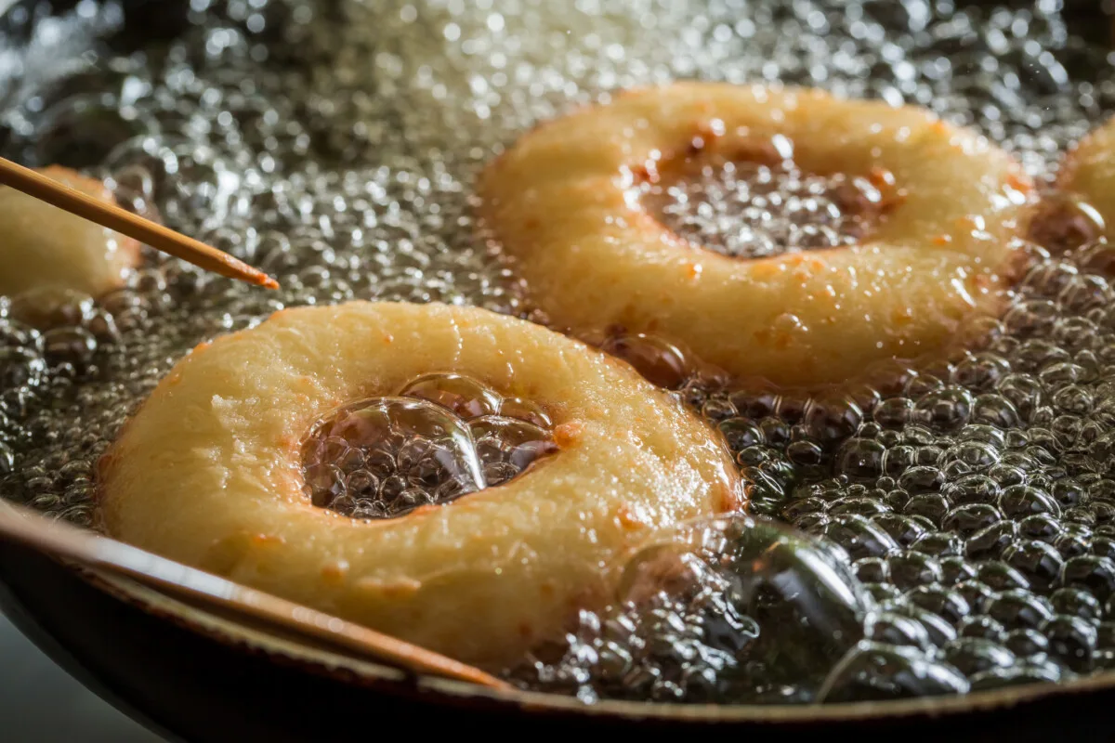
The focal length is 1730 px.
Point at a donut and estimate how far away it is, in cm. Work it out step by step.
Position in the image: (428, 552)
Endpoints: (102, 458), (741, 493)
Size in the image = sqrt((741 - 102)^2 + (493 - 458)^2) = 640 px
Real size ≈ 8.7 cm
Depth = focal length * real size / size in the image = 1730 * 8.7 / 640 = 23.5 cm
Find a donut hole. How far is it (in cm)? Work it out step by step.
Position in the image: (420, 448)
Endpoints: (302, 470), (550, 419)
Size in the image = sqrt((550 - 302)^2 + (470 - 419)^2) = 253 px
Real size ≈ 3.6 cm
Depth = focal length * real size / size in the image = 1730 * 3.6 / 253 = 24.6 cm
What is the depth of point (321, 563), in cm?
22.2
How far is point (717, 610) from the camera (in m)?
0.225
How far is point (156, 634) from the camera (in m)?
0.202
